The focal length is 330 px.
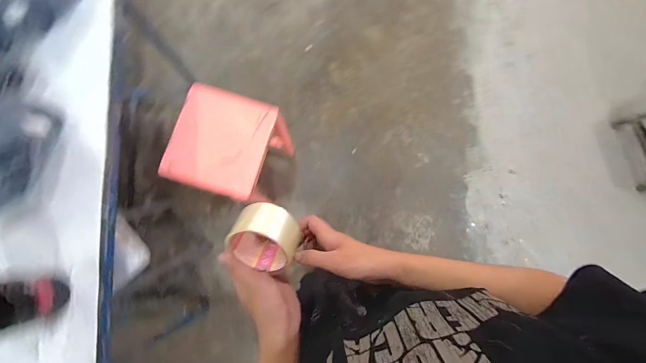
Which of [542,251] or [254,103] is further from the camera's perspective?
[542,251]

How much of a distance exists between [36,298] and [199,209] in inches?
31.97

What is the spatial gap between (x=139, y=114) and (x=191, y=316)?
0.959 meters

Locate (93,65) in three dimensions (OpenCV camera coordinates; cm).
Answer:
(-65.9, -33.4, 93.8)

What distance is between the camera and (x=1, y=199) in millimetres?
711

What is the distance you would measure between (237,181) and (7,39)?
2.123ft

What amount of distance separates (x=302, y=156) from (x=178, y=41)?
960 millimetres

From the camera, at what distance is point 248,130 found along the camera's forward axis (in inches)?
40.85

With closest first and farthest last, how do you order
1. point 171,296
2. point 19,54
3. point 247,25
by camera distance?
point 19,54 < point 171,296 < point 247,25

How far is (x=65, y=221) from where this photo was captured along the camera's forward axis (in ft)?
2.697

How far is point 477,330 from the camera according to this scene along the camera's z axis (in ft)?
0.955

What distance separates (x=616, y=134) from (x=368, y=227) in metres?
1.192

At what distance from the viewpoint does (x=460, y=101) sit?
1561 mm

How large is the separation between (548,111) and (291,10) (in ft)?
4.460

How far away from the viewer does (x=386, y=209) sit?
151.7 cm

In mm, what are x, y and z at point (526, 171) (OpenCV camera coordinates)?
(931, -46, 1495)

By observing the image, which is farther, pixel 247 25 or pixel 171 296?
pixel 247 25

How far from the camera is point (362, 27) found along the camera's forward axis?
1553 millimetres

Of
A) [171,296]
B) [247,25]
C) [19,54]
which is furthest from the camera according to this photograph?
[247,25]

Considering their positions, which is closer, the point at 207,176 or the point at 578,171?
the point at 207,176

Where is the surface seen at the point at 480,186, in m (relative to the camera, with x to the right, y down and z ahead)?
(0.736, 0.022, 1.527)

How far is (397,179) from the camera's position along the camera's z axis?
1.552m

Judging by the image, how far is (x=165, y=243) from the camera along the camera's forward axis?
1.451m
